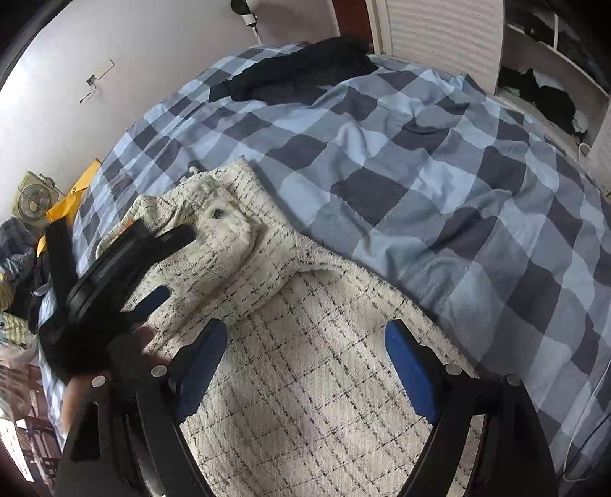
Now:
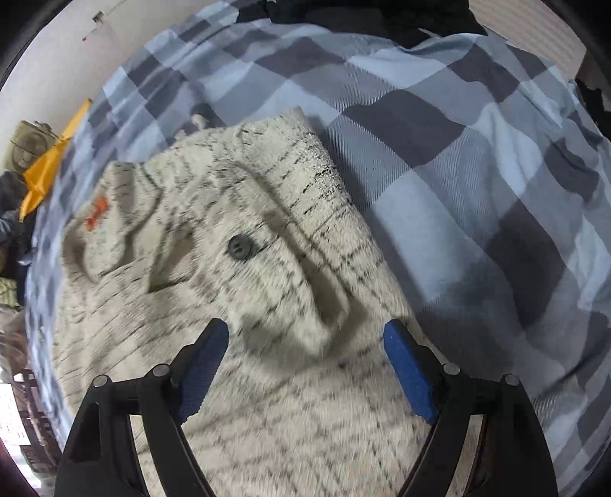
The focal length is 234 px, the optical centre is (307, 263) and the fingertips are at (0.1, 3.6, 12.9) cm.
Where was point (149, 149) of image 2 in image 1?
[163, 189]
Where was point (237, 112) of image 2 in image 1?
[214, 164]
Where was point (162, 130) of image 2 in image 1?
[171, 178]
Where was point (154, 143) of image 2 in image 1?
[166, 185]
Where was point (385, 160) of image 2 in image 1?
[283, 171]
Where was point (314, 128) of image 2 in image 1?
[251, 165]
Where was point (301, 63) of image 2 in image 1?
[247, 130]
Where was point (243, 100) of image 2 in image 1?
[217, 157]
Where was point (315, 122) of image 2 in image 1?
[252, 162]
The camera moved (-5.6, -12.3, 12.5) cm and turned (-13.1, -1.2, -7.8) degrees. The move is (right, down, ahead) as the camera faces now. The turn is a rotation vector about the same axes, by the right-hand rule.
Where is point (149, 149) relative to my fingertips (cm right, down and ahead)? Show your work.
Match in image 1: (163, 189)
Lens distortion: large, but it mostly cancels out here
With the camera's turn undone = (163, 189) rotated by (13.1, 1.2, 7.8) degrees = (170, 104)
Disparity in y = 104 - 149 = -45 px
Pixels from centre = 104 - 263 = -159 px
Depth = (focal length · move down - pixels from centre · move ahead) / disparity = (234 · (-12.3) - (-159) · 12.5) / (-45) = (-2878.2 - (-1987.5)) / (-45) = -890.7 / (-45) = 19.8 cm
Right of the camera ≈ -18.1 cm
Down from the camera ≈ -13.1 cm
Offset = (right, down, depth) - fingertips = (-18.1, -13.1, 19.8) - (0.1, 3.6, 12.9) = (-18.2, -16.7, 6.9) cm
Between the fingers? no
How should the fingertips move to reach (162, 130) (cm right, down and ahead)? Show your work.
Match in image 1: (171, 178)
Lens distortion: large, but it mostly cancels out here
With the camera's turn undone = (171, 178) rotated by (13.1, 1.2, 7.8) degrees = (178, 92)
Disparity in y = 92 - 130 = -38 px
Pixels from centre = 92 - 263 = -171 px
Depth = (focal length · move down - pixels from centre · move ahead) / disparity = (234 · (-12.3) - (-171) · 12.5) / (-38) = (-2878.2 - (-2137.5)) / (-38) = -740.7 / (-38) = 19.5 cm
Right of the camera ≈ -16.4 cm
Down from the camera ≈ -15.0 cm
Offset = (right, down, depth) - fingertips = (-16.4, -15.0, 19.5) - (0.1, 3.6, 12.9) = (-16.5, -18.6, 6.6) cm
Between the fingers? no
